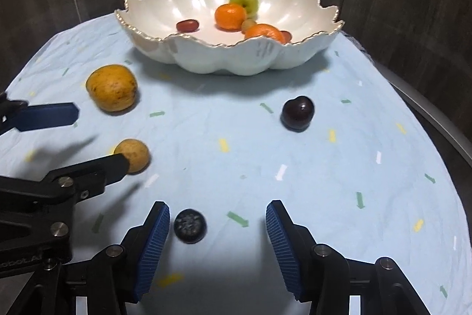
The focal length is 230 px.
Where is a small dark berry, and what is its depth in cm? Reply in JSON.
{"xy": [190, 225], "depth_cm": 13.1}
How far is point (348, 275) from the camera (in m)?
0.058
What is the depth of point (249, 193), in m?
0.155
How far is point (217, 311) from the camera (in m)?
0.105
